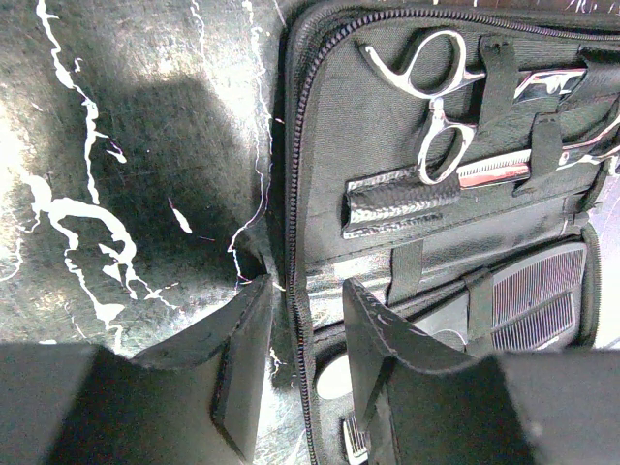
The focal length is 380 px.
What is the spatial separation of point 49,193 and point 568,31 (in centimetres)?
20.1

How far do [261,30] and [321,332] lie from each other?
0.119m

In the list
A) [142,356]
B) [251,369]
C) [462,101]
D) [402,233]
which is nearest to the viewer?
[142,356]

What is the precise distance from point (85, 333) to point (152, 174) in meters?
0.059

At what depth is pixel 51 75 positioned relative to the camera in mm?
91

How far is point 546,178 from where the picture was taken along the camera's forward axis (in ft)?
0.641

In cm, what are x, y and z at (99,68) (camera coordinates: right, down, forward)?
(-5.4, -4.2, 9.5)

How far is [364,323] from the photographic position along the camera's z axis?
9.7cm

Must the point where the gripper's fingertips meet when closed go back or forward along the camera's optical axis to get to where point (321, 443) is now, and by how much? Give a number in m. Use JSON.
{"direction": "forward", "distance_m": 0.033}

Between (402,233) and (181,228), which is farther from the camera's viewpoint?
(402,233)

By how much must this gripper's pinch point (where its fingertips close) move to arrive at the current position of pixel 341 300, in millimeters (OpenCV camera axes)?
(15, 9, 18)

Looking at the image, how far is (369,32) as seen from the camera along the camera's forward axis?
0.117m

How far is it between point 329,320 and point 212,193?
0.079 m

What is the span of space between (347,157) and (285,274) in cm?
5.1

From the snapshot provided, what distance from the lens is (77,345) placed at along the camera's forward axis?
0.035m

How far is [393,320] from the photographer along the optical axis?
9.8 cm

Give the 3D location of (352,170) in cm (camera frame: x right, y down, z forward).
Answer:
(1.5, -2.4, 13.9)

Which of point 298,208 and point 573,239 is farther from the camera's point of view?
point 573,239

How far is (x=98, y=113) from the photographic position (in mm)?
99

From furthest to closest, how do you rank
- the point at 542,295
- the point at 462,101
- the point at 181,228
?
the point at 542,295
the point at 462,101
the point at 181,228

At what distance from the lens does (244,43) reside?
0.355 ft

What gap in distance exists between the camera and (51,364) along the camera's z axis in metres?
0.033

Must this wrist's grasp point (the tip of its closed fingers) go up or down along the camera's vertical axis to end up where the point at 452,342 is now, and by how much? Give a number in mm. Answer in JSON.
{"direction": "down", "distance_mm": 39}

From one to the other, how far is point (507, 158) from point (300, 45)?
11.6 cm

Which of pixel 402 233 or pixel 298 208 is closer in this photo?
pixel 298 208

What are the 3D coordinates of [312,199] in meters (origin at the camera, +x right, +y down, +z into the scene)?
(0.000, -0.013, 0.136)

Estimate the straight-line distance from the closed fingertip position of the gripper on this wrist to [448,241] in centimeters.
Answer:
8.1
